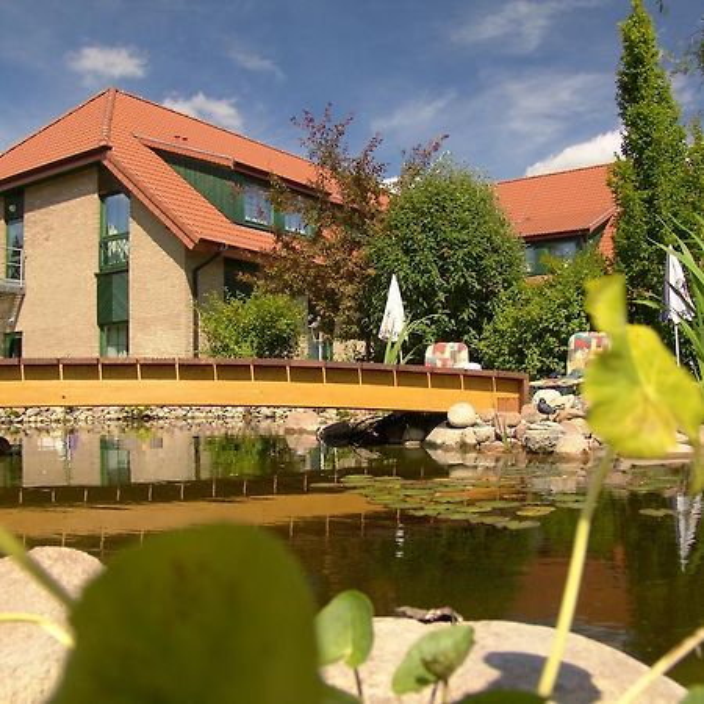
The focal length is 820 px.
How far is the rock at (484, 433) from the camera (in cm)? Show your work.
Edge pixels: (468, 433), (496, 433)
True size ≈ 44.1 cm
Size in the image = 496 - 468 = 28 px
Distance = focal length · true size / size in the image = 820 · 44.1 / 28 = 1291.5 cm
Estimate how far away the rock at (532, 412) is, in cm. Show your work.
Edge pixels: (520, 416), (541, 416)
True size ≈ 33.8 cm
Size in the image = 541 - 520 = 21 px
Distance = focal length · true size / size in the image = 820 · 33.8 / 21 = 1319.8 cm
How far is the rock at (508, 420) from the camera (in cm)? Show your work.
Edge pixels: (495, 418), (521, 418)
True size ≈ 41.0 cm
Size in the image = 521 - 495 = 26 px
Distance = focal length · true size / size in the image = 820 · 41.0 / 26 = 1293.1 cm
